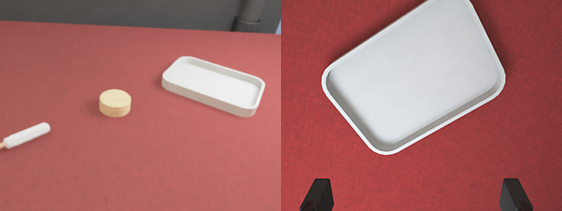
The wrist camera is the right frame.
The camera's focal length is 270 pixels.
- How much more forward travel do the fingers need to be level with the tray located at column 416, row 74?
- 21.0 cm
